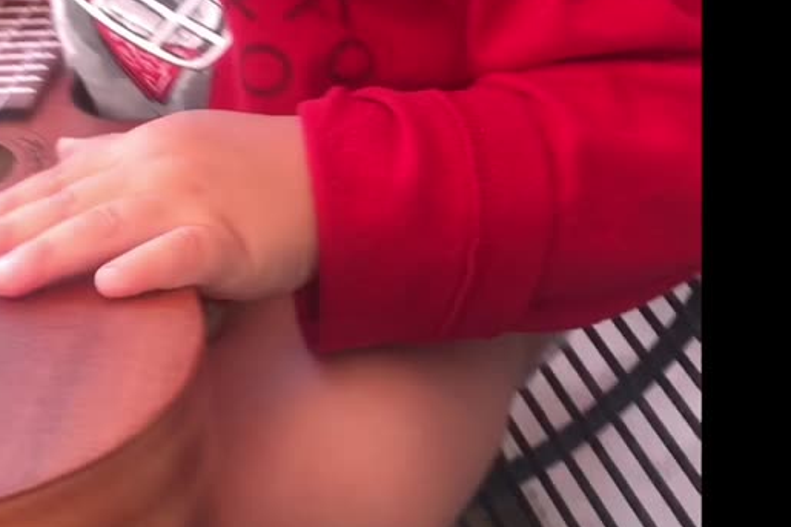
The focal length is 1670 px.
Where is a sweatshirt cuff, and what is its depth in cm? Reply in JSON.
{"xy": [423, 217], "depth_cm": 49.6}
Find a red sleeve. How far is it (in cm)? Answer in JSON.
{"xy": [535, 103], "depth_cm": 50.4}
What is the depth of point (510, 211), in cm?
50.0
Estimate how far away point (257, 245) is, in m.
0.485
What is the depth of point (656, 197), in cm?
50.4
